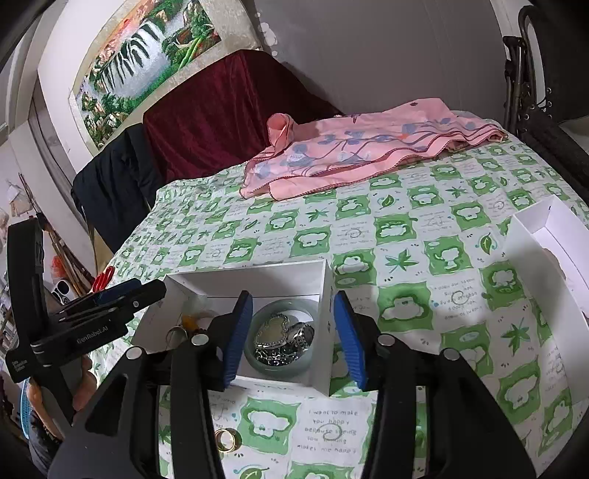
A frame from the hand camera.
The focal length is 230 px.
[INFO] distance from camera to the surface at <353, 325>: 85 millimeters
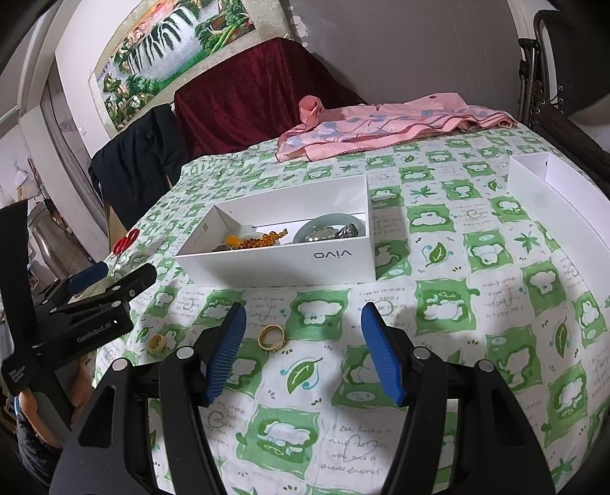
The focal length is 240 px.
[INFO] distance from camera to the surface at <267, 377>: 141 millimeters
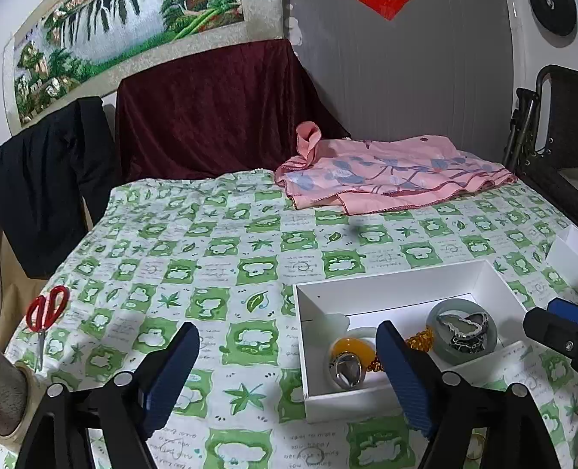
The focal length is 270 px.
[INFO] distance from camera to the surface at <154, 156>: 539 millimeters
